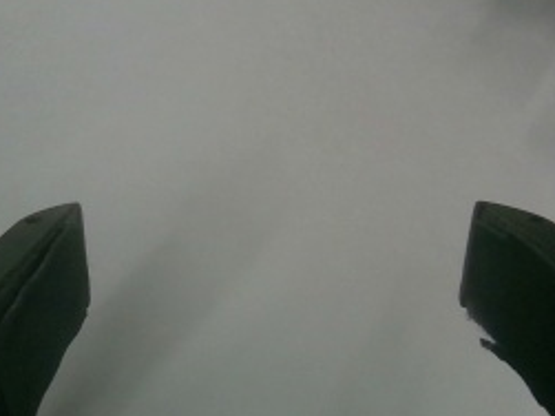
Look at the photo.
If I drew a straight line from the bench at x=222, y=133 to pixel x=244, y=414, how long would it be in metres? 0.096 m
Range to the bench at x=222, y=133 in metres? 0.177 m
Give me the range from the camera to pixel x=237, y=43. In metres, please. 0.199 m
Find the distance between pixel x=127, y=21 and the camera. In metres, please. 0.182 m
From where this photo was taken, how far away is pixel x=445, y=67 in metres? 0.248 m
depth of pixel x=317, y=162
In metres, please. 0.189 m
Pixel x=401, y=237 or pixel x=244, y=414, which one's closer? Pixel x=244, y=414
